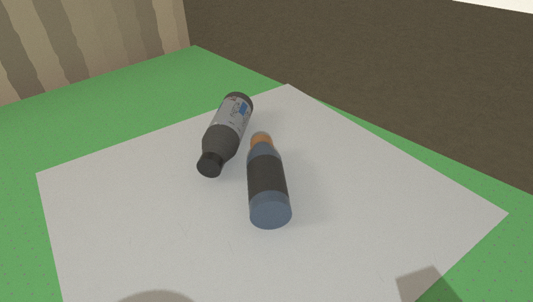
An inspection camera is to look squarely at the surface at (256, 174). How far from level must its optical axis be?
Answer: 59 degrees.
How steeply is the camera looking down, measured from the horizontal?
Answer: 38 degrees.
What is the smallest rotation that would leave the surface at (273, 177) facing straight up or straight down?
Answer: 16 degrees.
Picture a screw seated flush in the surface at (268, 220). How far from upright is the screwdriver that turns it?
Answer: 90 degrees.
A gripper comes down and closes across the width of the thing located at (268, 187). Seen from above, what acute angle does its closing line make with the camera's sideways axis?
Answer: 4 degrees.
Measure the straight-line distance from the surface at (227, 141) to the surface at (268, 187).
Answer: 9.9 centimeters.
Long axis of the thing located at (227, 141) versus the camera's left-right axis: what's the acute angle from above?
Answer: 80 degrees.
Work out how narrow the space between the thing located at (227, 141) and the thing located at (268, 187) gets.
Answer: 1.4 centimeters.
